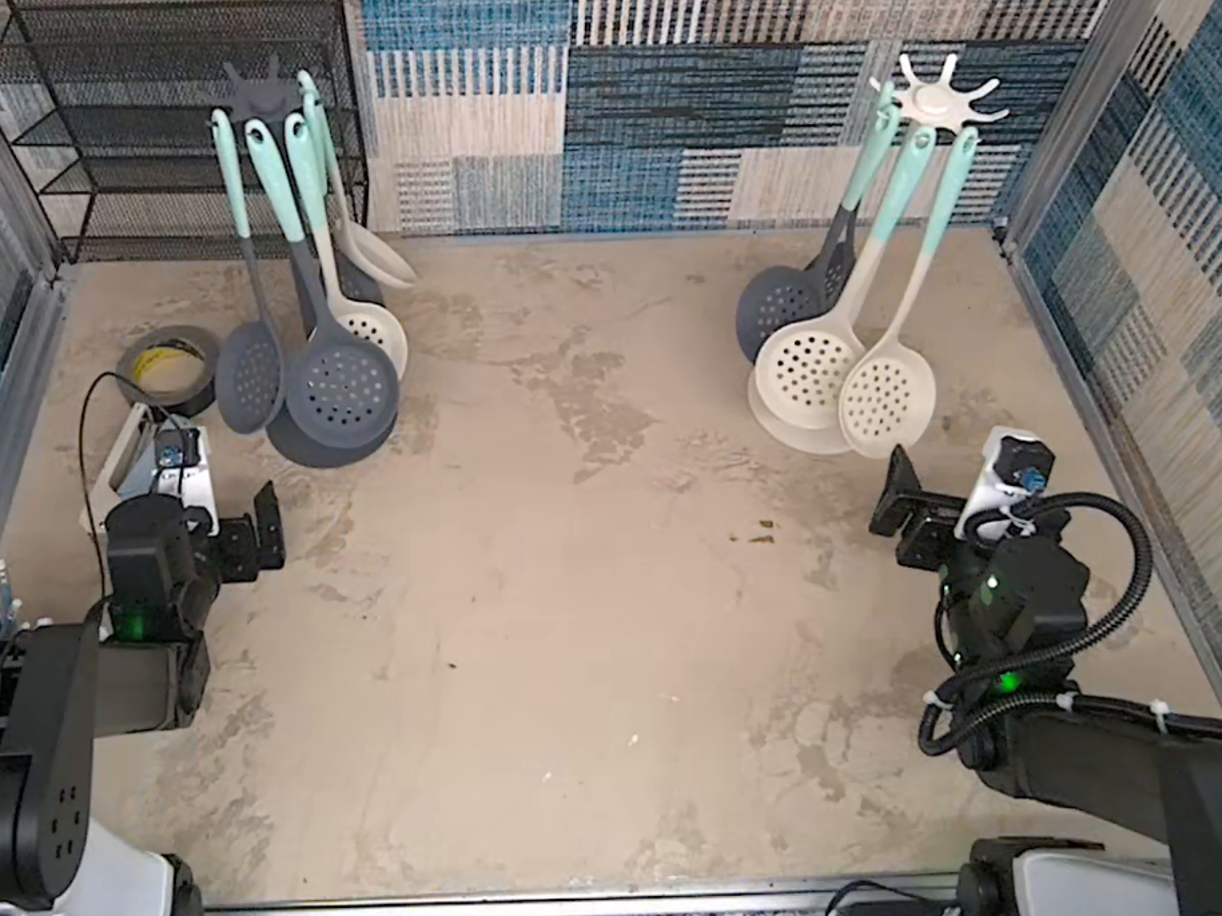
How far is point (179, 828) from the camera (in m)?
0.818
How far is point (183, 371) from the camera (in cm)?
109.2
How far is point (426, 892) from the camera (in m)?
0.791
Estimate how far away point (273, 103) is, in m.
0.764
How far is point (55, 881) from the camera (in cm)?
45.9
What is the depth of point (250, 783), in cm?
84.1
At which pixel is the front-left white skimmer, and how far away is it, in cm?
(369, 333), 95.5 cm
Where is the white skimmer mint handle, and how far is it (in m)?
(378, 258), 1.065 m
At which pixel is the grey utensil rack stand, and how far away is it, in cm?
(266, 99), 76.2 cm
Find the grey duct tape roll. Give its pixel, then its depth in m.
(188, 407), 1.069 m
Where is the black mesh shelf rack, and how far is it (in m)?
(107, 71), 1.082 m
